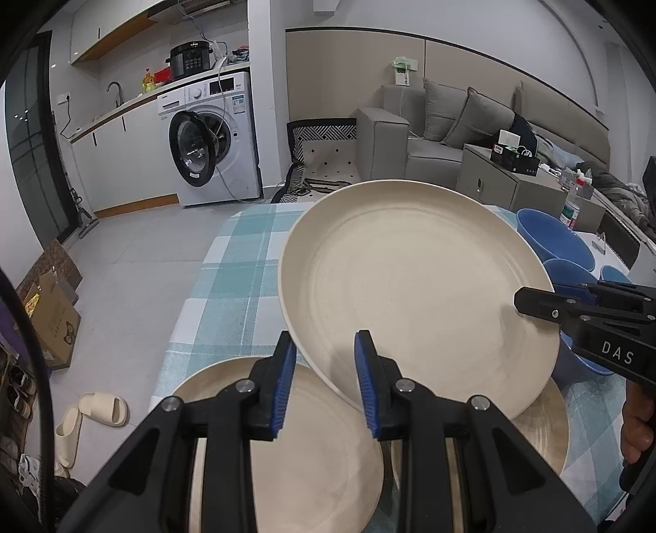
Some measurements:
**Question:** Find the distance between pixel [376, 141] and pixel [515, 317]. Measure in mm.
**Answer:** 1172 mm

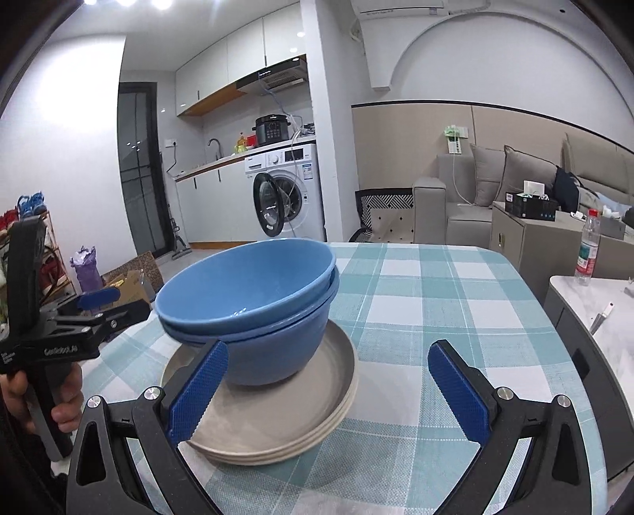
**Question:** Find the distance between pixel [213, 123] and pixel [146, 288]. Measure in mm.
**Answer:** 2143 mm

